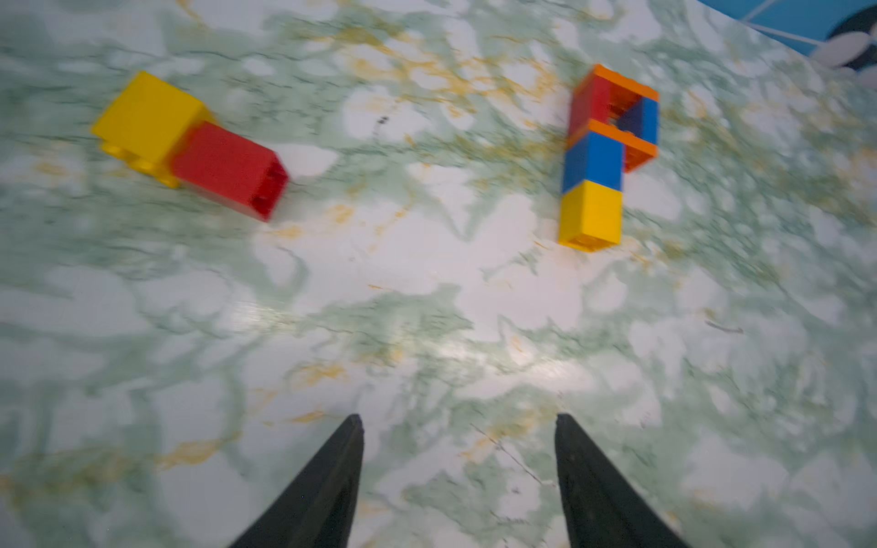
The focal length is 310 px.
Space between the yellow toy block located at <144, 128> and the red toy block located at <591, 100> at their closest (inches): 9.7
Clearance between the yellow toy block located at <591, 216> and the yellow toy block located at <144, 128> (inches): 8.9
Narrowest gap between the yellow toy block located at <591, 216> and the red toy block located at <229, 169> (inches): 7.5
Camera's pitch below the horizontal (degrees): 75
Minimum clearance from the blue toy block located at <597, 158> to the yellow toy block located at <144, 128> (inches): 9.2
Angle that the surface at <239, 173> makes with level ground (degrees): 6
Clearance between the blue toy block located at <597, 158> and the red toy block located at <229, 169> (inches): 7.8
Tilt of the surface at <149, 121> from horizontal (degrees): 2
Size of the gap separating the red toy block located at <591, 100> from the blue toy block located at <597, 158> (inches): 0.5
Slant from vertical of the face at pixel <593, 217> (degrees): 86
